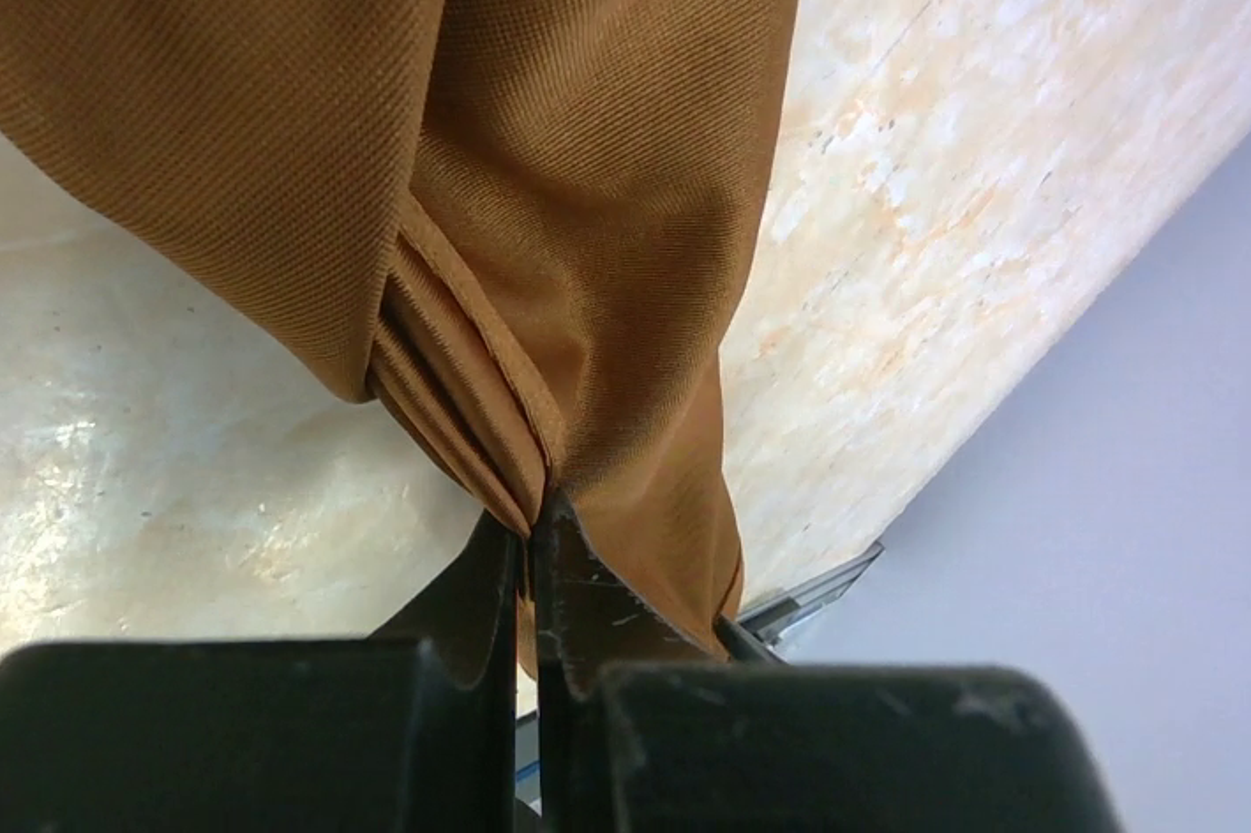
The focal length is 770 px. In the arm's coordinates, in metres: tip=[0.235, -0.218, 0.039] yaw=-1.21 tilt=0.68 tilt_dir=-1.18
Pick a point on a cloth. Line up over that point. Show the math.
Cloth: at (449, 170)
Where the gripper would land: (450, 424)
Error right in the image ≈ 0.001 m
Error up in the image ≈ 0.063 m
Image right, in the arm's axes = (cos(yaw), sin(yaw)) = (cos(-1.21), sin(-1.21)) = (0.353, -0.936)
Image up, in the arm's axes = (-sin(yaw), cos(yaw)) = (0.936, 0.353)
Move = error right × image right + error up × image up = 0.001 × (0.353, -0.936) + 0.063 × (0.936, 0.353) = (0.059, 0.021) m
Target = tip + move = (0.235, -0.218) + (0.059, 0.021) = (0.294, -0.197) m
Distance to move = √(0.059² + 0.021²) = 0.063 m
Lined up already (within 0.02 m)? 0.063 ≥ 0.02, so no
